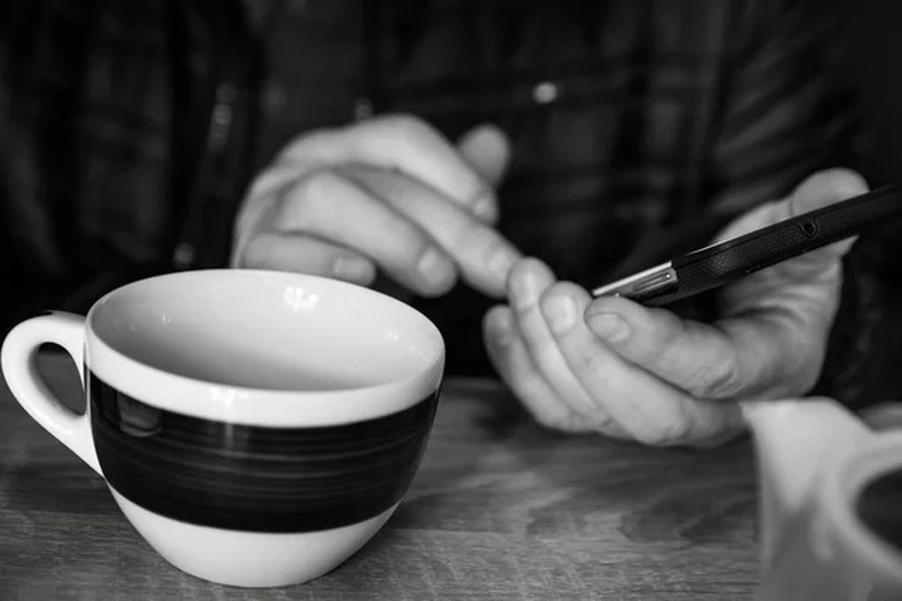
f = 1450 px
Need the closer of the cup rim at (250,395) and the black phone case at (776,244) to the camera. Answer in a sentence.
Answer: Weighing the cup rim at (250,395) against the black phone case at (776,244) for camera distance, the nearer is the cup rim.
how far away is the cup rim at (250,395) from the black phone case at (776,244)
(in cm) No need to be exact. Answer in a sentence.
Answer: A straight line from the black phone case at (776,244) to the cup rim at (250,395) would be 20 cm long.
